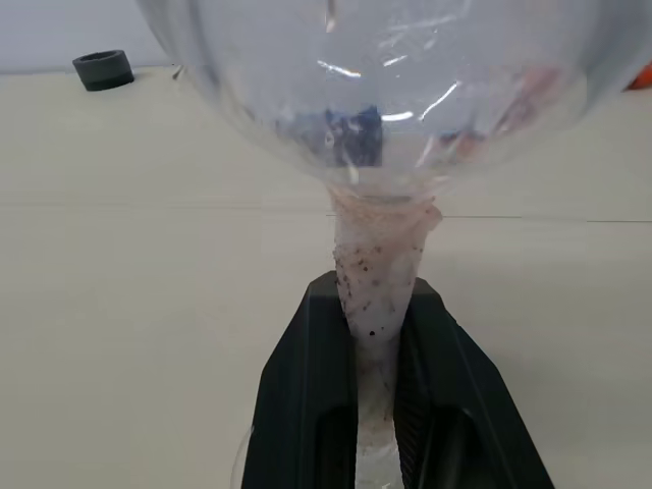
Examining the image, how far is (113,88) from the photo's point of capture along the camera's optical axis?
0.51 metres

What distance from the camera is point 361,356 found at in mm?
71

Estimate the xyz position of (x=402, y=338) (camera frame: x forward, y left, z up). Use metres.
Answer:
(0.072, -0.015, -0.017)

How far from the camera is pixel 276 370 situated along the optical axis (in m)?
0.07

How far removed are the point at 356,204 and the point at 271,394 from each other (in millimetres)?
31

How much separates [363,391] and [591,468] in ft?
0.25

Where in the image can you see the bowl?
(386, 83)

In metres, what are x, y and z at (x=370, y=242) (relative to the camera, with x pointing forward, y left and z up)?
(0.061, -0.008, 0.000)

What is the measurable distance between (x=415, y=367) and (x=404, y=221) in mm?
24

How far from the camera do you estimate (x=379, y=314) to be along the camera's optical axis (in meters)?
0.07

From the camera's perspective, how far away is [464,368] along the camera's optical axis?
0.06 m

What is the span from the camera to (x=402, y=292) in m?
0.07

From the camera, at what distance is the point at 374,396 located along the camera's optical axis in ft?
0.24

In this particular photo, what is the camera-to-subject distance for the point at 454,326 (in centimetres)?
7.1
